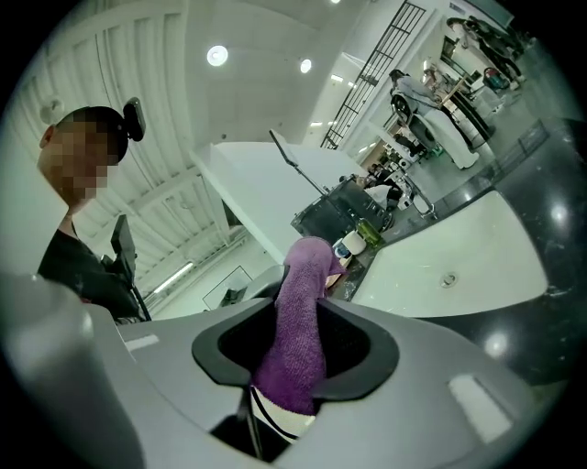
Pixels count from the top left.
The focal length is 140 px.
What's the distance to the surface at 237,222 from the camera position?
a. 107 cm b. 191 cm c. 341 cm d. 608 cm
c
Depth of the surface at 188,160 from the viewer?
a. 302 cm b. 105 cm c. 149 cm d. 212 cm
c
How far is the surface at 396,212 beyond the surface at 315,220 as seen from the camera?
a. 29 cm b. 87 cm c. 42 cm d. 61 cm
d
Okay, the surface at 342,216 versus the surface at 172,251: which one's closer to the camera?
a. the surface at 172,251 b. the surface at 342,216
b
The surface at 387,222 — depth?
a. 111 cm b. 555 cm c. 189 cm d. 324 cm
c
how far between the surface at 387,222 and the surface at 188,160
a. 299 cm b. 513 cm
a
